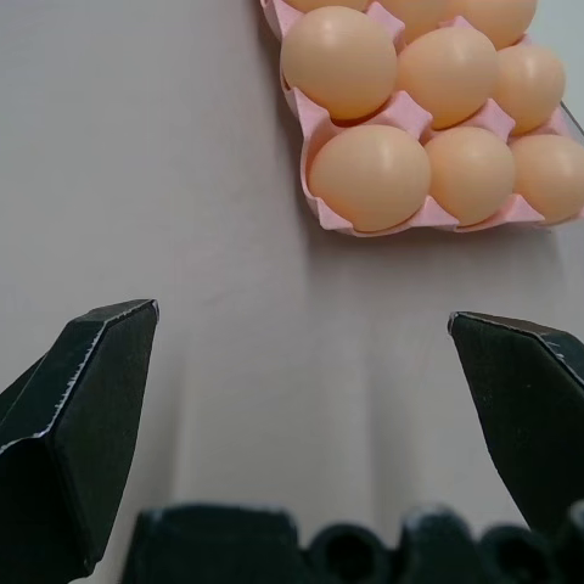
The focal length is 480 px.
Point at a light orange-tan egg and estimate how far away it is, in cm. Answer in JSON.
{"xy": [471, 163], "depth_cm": 18.1}
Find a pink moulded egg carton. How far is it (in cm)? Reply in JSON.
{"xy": [402, 112], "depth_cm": 19.0}
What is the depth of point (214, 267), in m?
0.179
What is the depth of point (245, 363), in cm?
16.8
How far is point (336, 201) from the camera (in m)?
0.174
